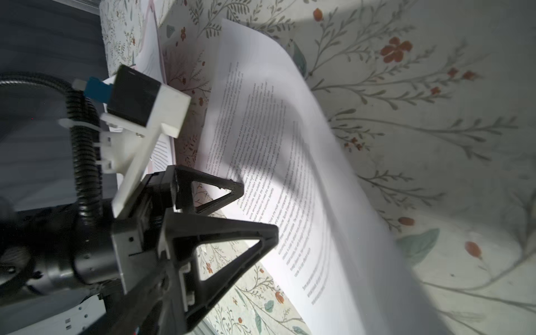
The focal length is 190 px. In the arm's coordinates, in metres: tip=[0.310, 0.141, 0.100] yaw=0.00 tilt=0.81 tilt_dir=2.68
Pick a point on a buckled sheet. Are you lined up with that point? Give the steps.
Buckled sheet: at (275, 145)
Spot straight below the gripper: (329, 214)
Gap right in the picture: about -0.057 m
Gap up in the picture: about 0.054 m
Picture right, in the arm's axes = (cos(yaw), sin(yaw)) = (cos(0.00), sin(0.00)) = (1.000, 0.000)
Picture up, in the arm's axes = (-sin(yaw), cos(yaw)) = (0.000, 1.000)
Move = gap right * picture right + gap up * picture up = -0.057 * (1.000, 0.000) + 0.054 * (0.000, 1.000) = (-0.057, 0.054) m
New position = tip + move = (0.310, 0.141) + (-0.057, 0.054) = (0.253, 0.195) m
Length of the move = sqrt((-0.057)^2 + 0.054^2) = 0.079 m
Lined up (within 0.02 m)? 0.079 >= 0.02, so no
